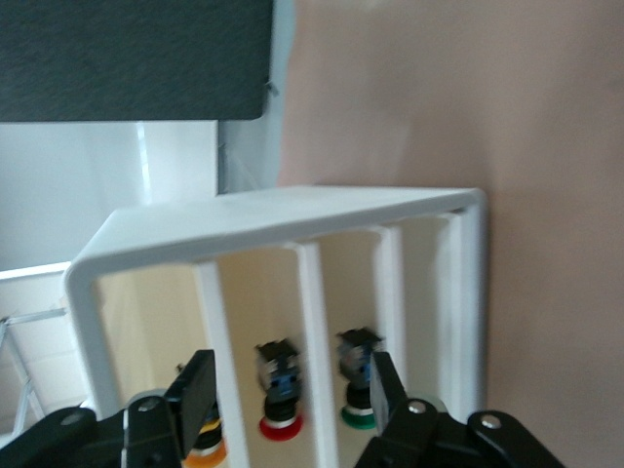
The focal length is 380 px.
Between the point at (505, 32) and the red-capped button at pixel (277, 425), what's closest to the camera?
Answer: The point at (505, 32)
